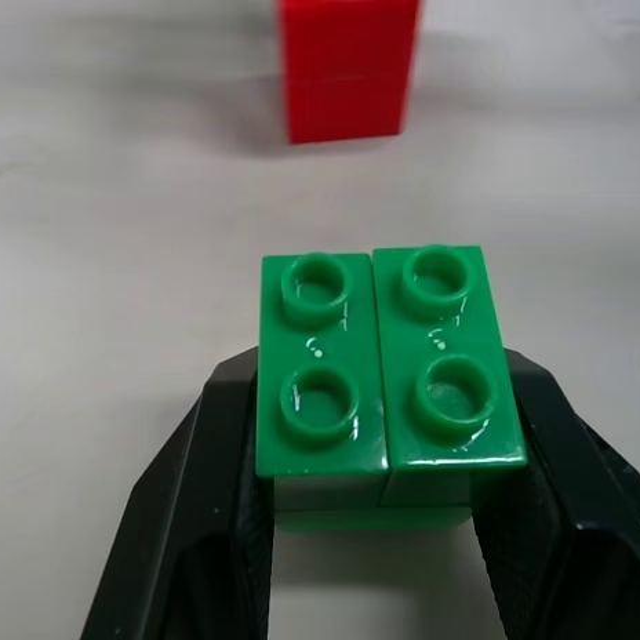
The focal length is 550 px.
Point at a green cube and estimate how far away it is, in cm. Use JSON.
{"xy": [386, 374], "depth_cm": 7.1}
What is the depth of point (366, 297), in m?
0.078
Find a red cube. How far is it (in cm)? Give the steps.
Pixel: (345, 71)
Edge pixels: (282, 72), (411, 72)
Size in pixels = 411 - 282 = 129 px
Real size ≈ 3.1 cm
Distance = focal length · real size / size in pixels = 550 · 3.1 / 129 = 13.2 cm
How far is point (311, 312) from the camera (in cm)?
7.3
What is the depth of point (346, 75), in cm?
12.7
